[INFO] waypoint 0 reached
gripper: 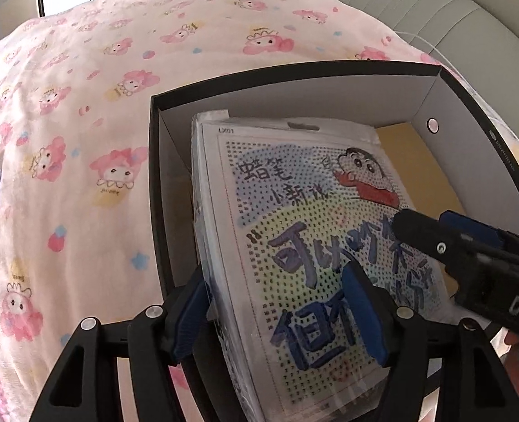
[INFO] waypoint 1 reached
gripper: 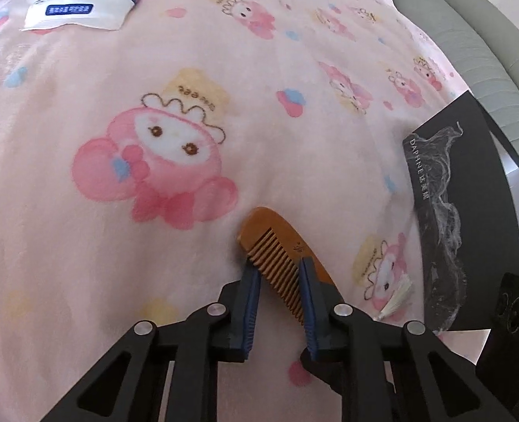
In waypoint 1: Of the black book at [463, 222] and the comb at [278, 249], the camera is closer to the comb.
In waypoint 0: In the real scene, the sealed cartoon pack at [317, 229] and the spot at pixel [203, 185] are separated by 64 millimetres, point to point.
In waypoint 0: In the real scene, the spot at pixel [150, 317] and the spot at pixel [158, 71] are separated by 405 millimetres, point to point.
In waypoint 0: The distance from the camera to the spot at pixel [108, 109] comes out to 299 millimetres.
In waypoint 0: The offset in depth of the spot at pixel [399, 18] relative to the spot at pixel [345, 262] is 197 millimetres.
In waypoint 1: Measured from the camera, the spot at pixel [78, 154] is 87 millimetres away.
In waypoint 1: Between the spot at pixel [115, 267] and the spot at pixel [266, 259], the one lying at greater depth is the spot at pixel [266, 259].
